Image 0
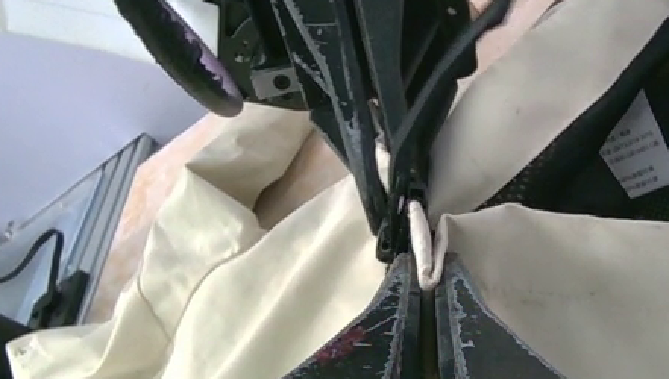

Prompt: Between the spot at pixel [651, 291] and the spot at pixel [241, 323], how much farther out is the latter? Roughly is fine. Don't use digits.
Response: Two hundred thirty-three millimetres.

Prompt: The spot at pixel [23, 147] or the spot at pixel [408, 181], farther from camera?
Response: The spot at pixel [23, 147].

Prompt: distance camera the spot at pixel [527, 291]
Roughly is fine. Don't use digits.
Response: One hundred sixty-one millimetres.

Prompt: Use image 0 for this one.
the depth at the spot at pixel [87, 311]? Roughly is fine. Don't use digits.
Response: Six hundred fifty-three millimetres.

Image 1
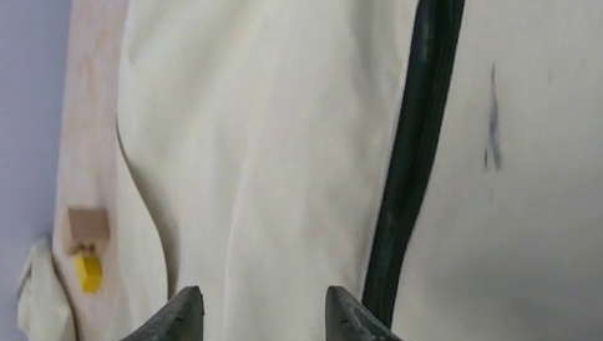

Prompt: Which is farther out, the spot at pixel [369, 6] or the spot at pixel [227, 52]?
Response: The spot at pixel [227, 52].

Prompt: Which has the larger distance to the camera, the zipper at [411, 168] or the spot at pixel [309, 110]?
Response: The spot at pixel [309, 110].

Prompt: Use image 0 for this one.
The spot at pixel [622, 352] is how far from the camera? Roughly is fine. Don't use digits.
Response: One hundred sixty-seven millimetres.

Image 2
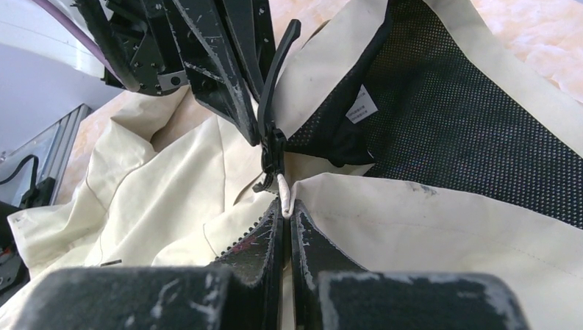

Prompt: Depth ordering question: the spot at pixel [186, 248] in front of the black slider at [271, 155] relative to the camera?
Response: No.

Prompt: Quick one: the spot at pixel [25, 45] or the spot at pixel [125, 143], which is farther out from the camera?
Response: The spot at pixel [125, 143].

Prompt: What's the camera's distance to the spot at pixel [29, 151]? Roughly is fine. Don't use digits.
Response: Seven hundred twenty-seven millimetres.

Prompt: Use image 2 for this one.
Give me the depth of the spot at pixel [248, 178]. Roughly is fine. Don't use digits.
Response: Three hundred twenty-five millimetres.

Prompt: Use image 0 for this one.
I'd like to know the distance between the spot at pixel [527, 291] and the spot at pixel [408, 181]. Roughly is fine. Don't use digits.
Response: Forty-one millimetres.

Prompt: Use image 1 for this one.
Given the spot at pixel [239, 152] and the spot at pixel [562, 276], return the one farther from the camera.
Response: The spot at pixel [239, 152].

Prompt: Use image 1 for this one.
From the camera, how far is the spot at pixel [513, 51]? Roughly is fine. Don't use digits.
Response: One hundred forty-four millimetres.

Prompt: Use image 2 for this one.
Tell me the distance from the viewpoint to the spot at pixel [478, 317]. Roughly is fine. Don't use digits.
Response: Thirty millimetres.

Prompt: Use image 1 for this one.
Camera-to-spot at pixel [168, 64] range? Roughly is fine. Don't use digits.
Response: Two hundred ninety-five millimetres.

